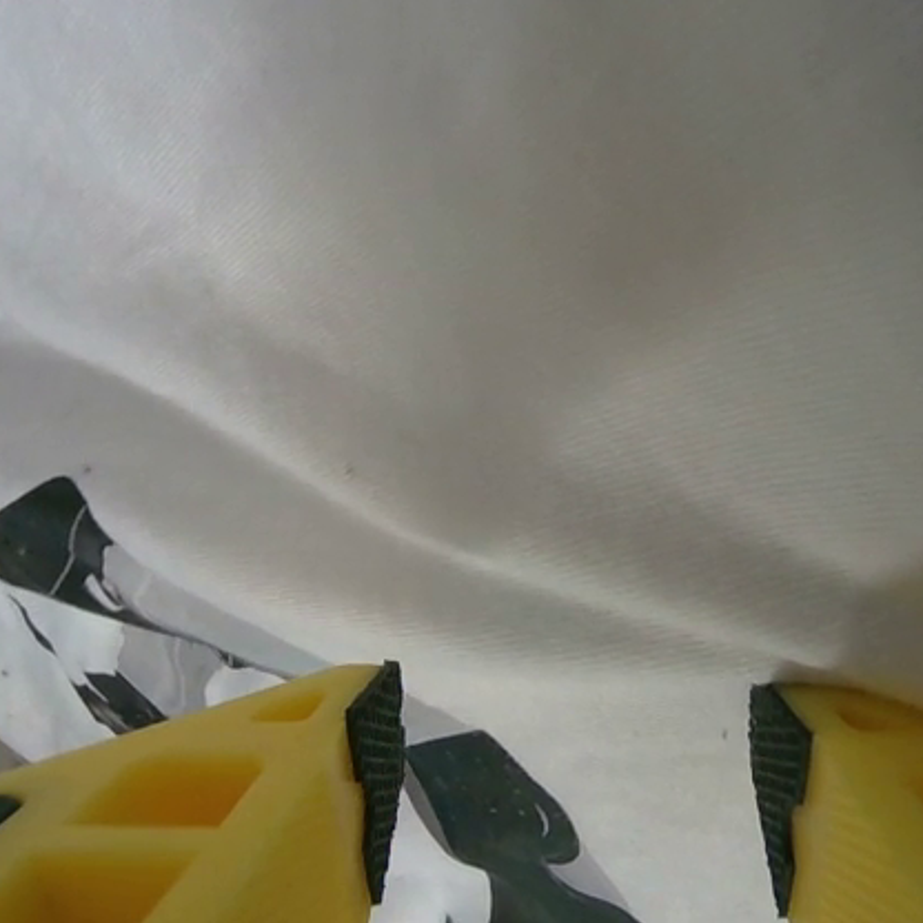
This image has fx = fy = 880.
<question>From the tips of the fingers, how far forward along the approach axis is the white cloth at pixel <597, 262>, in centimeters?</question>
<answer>0.6 centimeters</answer>
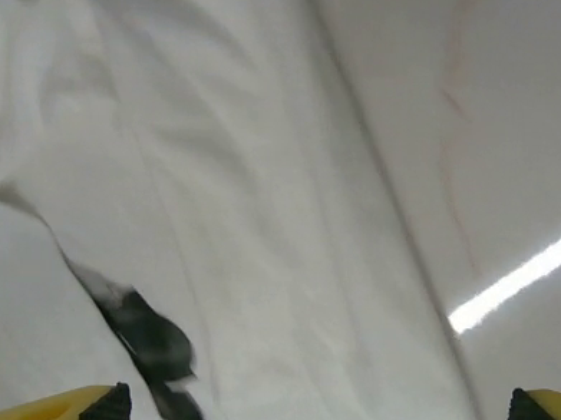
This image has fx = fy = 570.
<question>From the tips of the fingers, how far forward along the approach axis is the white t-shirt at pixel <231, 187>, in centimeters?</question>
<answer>10.9 centimeters</answer>
